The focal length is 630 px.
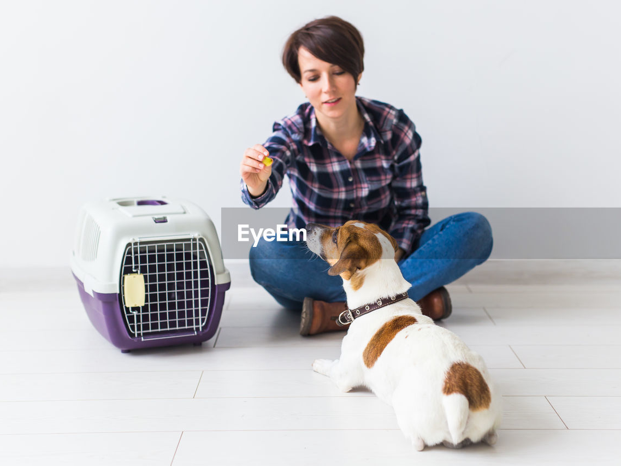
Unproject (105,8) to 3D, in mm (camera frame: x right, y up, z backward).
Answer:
(-730, 801, -2269)

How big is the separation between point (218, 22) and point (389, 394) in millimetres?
1531

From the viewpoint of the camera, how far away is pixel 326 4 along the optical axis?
2271 mm

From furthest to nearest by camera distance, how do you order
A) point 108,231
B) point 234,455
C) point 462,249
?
point 462,249
point 108,231
point 234,455

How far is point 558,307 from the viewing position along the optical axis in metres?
2.22

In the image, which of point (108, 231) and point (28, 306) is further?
point (28, 306)

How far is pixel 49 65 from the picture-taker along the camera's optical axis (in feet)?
7.56

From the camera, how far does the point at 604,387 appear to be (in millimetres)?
1542

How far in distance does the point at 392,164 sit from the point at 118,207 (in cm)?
86

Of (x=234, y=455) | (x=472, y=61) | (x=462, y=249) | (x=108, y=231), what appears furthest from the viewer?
(x=472, y=61)

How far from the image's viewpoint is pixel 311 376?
1636 mm

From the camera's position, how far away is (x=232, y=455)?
124 cm

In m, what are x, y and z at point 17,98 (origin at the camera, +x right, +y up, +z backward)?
(-1.06, 0.49, -2.32)

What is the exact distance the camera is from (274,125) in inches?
79.6

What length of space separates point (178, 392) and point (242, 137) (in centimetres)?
112

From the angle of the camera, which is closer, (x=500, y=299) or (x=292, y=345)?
(x=292, y=345)

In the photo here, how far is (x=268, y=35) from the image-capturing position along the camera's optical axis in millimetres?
2297

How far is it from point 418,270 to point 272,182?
54 cm

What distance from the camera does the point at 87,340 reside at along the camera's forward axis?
1925mm

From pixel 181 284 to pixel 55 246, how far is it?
893mm

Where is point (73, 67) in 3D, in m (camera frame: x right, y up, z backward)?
(-0.86, 0.60, -2.31)

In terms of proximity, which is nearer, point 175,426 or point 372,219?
point 175,426

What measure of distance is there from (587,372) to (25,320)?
1.75m
